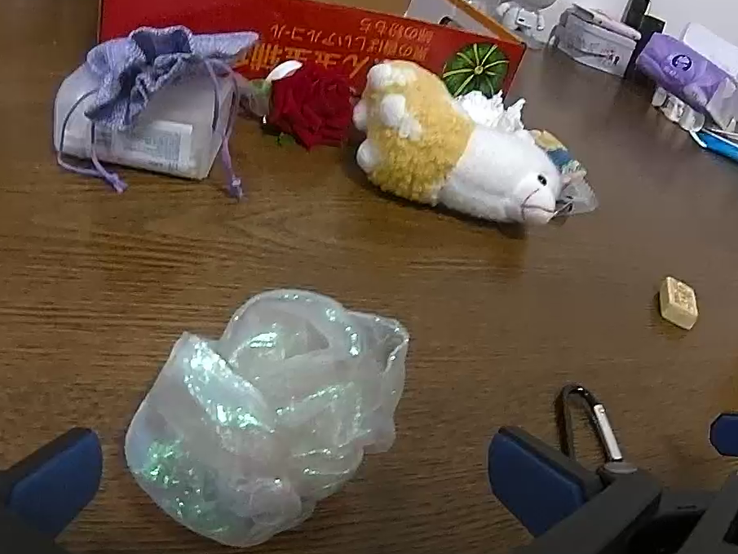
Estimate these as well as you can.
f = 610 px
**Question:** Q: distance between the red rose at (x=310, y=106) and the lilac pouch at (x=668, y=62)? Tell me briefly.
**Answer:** Estimated: 0.643m.

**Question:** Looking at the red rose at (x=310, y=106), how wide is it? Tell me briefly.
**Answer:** Best guess: 0.052m.

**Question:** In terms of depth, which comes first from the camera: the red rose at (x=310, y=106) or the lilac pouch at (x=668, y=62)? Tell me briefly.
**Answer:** The red rose, by the look of it.

